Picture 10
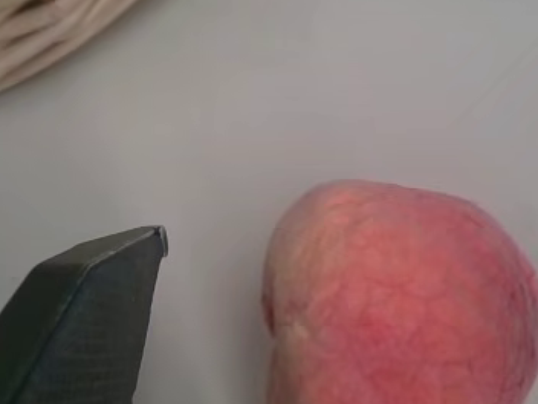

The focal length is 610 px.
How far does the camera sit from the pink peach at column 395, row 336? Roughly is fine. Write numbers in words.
nine centimetres
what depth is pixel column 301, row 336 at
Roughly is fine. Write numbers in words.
ten centimetres
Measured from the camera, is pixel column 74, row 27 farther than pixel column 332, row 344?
yes
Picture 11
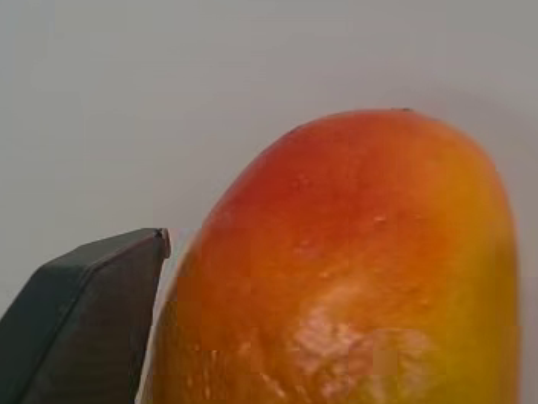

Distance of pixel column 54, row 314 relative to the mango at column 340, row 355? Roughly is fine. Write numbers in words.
three centimetres
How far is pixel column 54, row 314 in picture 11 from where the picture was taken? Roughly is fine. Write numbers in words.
seven centimetres
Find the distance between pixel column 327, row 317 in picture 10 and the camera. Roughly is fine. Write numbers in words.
ten centimetres
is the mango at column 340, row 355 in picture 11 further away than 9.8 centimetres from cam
no
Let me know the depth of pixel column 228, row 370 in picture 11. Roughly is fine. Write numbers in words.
seven centimetres
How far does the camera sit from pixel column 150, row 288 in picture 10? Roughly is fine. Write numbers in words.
nine centimetres
